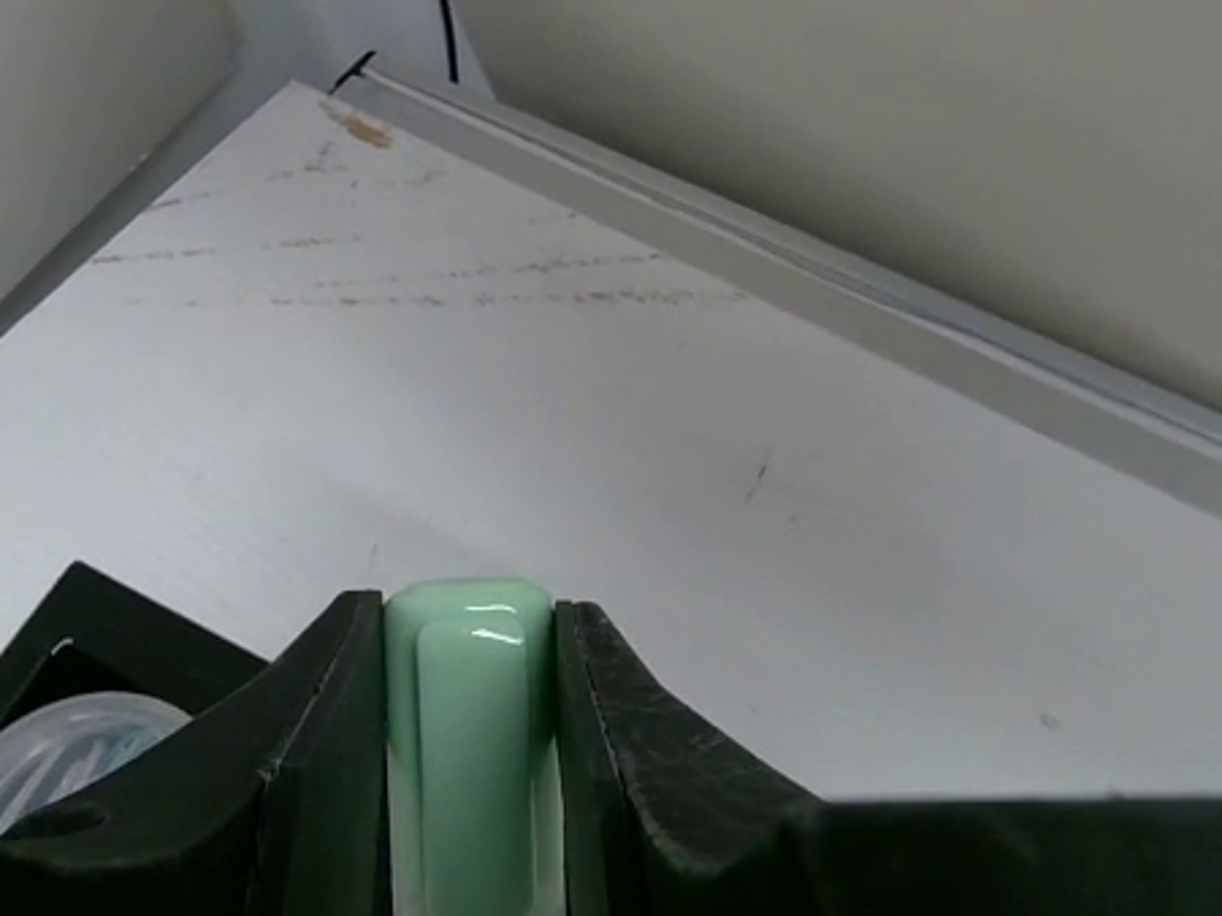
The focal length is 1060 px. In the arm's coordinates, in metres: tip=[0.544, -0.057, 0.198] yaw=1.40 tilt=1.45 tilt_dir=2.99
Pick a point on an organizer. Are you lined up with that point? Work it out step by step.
Organizer: pixel (52, 643)
Spot straight below the gripper: (472, 618)
Offset right in the image ~ -0.094 m
Offset up in the image ~ 0.023 m, after correcting for the viewing angle (in raw pixels, the point is below the landing spot)
Image right, in the arm's axes = (cos(yaw), sin(yaw)) = (cos(1.40), sin(1.40)) = (0.170, 0.985)
Image up, in the arm's axes = (-sin(yaw), cos(yaw)) = (-0.985, 0.170)
Move = offset right * image right + offset up * image up = -0.094 * (0.170, 0.985) + 0.023 * (-0.985, 0.170) = (-0.039, -0.089) m
Target = tip + move = (0.544, -0.057) + (-0.039, -0.089) = (0.505, -0.146) m
Length of the move = sqrt((-0.039)**2 + (-0.089)**2) = 0.097 m
Lined up (within 0.02 m)? 0.097 >= 0.02, so no
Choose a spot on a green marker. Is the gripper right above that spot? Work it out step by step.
Green marker: pixel (464, 787)
Spot straight below the gripper: (472, 618)
Offset right in the image ~ -0.001 m
Offset up in the image ~ -0.025 m
Image right, in the arm's axes = (cos(yaw), sin(yaw)) = (cos(1.40), sin(1.40)) = (0.170, 0.985)
Image up, in the arm's axes = (-sin(yaw), cos(yaw)) = (-0.985, 0.170)
Move = offset right * image right + offset up * image up = -0.001 * (0.170, 0.985) + (-0.025) * (-0.985, 0.170) = (0.024, -0.005) m
Target = tip + move = (0.544, -0.057) + (0.024, -0.005) = (0.568, -0.062) m
Length of the move = sqrt(0.024**2 + (-0.005)**2) = 0.025 m
Lined up (within 0.02 m)? 0.025 >= 0.02, so no
